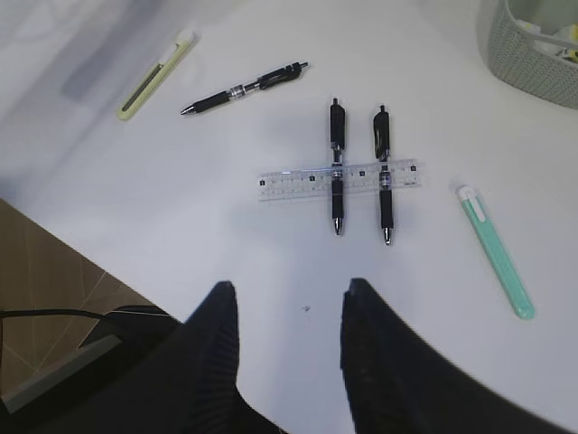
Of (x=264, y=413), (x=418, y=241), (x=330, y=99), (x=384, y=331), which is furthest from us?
(x=330, y=99)

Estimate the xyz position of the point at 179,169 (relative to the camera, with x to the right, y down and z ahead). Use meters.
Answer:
(-0.118, -0.032, 0.471)

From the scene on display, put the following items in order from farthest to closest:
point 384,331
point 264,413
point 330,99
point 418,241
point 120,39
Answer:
1. point 120,39
2. point 330,99
3. point 418,241
4. point 264,413
5. point 384,331

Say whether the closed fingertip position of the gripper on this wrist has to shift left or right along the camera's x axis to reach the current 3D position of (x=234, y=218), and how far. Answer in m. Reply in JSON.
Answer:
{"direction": "left", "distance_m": 0.056}

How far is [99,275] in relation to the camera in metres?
1.178

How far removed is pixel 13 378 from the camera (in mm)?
1120

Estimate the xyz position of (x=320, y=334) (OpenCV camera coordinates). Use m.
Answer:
(0.027, 0.124, 0.409)

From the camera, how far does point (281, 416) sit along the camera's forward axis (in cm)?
39.2

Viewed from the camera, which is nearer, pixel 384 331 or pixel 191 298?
pixel 384 331

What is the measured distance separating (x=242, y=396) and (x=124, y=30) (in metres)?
0.429

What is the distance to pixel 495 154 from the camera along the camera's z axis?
17.55 inches

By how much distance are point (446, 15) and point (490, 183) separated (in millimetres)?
200

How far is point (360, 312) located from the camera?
0.098 m

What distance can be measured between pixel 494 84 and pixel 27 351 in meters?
1.220

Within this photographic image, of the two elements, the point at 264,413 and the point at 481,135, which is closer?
the point at 264,413

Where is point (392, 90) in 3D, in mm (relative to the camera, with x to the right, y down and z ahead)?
(110, -117, 477)

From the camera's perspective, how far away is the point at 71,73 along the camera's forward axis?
52.0 centimetres

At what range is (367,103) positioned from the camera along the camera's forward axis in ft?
1.560

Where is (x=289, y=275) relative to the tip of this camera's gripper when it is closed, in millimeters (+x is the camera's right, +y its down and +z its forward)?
(0, 47, 306)

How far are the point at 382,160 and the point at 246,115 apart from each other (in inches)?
6.11

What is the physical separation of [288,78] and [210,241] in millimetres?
197

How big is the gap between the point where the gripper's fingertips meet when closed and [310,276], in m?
0.308

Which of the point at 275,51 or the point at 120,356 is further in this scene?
the point at 120,356

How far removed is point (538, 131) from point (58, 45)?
21.49 inches

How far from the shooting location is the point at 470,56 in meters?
0.481

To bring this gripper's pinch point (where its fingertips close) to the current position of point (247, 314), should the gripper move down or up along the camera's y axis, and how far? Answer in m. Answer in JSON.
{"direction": "down", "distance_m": 0.083}

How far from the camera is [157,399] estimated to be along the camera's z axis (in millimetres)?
67
